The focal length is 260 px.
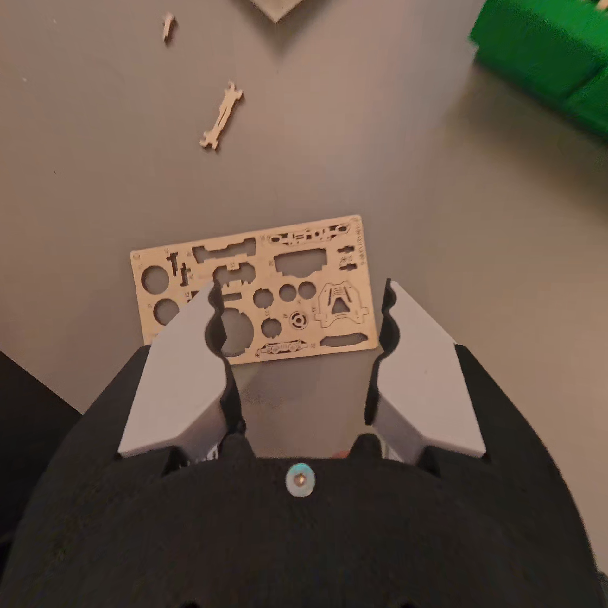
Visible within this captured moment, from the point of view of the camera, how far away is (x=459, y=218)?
0.550ft

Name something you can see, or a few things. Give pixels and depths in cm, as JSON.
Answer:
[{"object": "green bin", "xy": [546, 62], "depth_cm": 12.8}]

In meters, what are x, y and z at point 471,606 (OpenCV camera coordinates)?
(0.024, 0.043, 0.036)

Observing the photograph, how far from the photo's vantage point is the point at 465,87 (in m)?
0.164

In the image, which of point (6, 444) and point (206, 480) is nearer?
point (206, 480)

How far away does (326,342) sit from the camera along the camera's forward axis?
0.177m

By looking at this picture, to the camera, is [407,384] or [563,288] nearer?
[407,384]

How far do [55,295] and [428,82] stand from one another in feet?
1.000

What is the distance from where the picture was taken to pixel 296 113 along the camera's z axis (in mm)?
174

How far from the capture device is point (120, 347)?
0.192 metres

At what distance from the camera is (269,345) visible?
179 mm

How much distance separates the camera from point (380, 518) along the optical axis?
0.045m

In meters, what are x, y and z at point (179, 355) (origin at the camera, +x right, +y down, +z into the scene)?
(-0.040, 0.017, 0.082)

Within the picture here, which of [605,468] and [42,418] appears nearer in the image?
[605,468]

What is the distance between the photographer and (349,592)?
3.7 centimetres

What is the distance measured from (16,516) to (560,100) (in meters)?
0.530

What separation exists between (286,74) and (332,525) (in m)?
0.235

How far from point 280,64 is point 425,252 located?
162 millimetres
